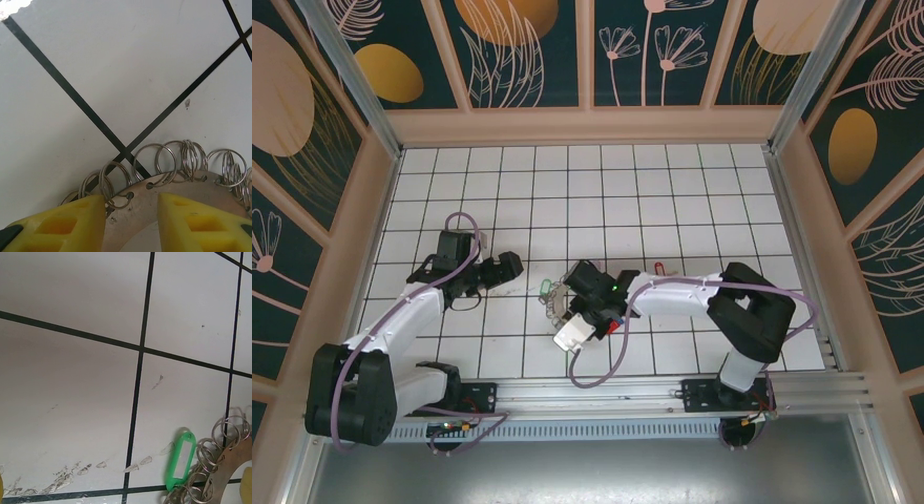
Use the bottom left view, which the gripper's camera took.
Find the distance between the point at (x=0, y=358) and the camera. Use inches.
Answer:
Roughly 5.2 in
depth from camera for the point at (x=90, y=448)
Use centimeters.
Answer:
Roughly 15.7 cm
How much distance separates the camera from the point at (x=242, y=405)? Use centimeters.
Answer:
Roughly 23.7 cm
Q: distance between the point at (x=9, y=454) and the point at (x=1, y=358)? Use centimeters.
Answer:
Roughly 5.2 cm
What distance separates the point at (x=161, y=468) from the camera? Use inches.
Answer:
Roughly 7.3 in
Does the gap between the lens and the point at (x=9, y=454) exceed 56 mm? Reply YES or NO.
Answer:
YES
